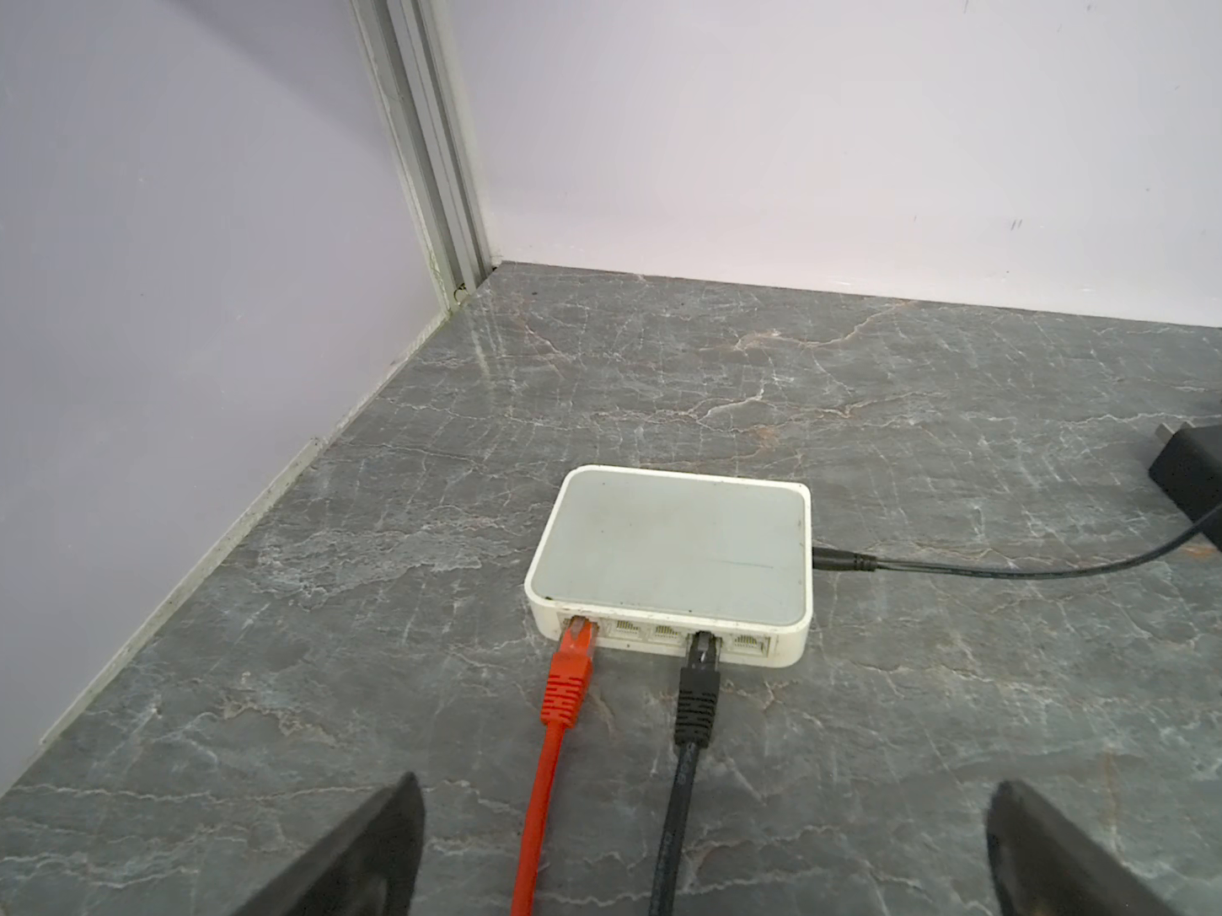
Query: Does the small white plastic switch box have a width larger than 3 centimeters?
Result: Yes.
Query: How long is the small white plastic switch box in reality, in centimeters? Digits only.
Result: 10
